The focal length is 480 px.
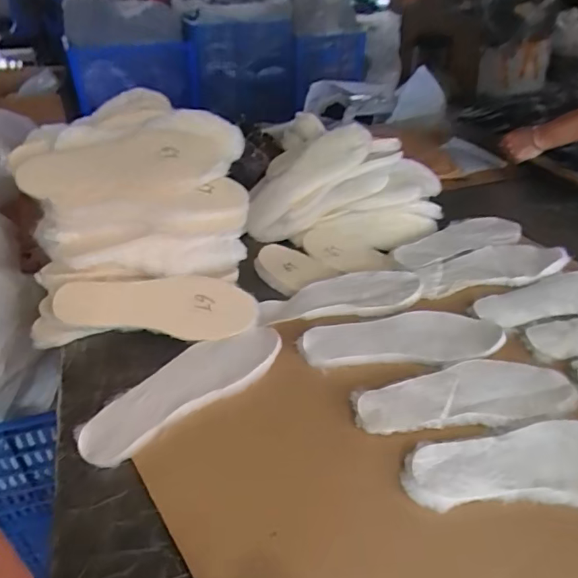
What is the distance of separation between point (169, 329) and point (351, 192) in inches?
17.04

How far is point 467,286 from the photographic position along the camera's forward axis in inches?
31.15

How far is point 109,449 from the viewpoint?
55.5 centimetres

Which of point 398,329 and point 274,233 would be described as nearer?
point 398,329

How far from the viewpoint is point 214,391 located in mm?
611

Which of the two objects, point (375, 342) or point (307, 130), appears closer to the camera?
point (375, 342)

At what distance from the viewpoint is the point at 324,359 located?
665 millimetres

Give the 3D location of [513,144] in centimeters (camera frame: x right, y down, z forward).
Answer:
(54.1, -34.8, 116.4)

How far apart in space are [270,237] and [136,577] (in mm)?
611

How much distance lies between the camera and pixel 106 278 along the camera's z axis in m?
0.72

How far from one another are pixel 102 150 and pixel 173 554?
54.8 centimetres

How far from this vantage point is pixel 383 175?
0.93 m

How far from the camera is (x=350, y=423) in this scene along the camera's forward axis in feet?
1.93

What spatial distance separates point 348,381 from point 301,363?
73mm

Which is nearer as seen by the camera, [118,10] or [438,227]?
[438,227]

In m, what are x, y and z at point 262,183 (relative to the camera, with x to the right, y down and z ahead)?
(-0.053, -0.210, 0.955)

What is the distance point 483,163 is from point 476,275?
55.1cm

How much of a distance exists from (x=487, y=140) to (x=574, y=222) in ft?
1.30

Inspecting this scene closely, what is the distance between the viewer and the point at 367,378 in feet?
2.09

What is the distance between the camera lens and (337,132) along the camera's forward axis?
910 millimetres

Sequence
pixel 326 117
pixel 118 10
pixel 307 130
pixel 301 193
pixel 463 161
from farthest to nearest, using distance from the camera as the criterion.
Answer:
pixel 118 10
pixel 326 117
pixel 463 161
pixel 307 130
pixel 301 193

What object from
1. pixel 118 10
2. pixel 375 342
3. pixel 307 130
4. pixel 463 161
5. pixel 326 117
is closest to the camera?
pixel 375 342

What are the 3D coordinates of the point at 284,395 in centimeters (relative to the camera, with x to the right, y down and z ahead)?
(-0.6, 13.7, 62.2)
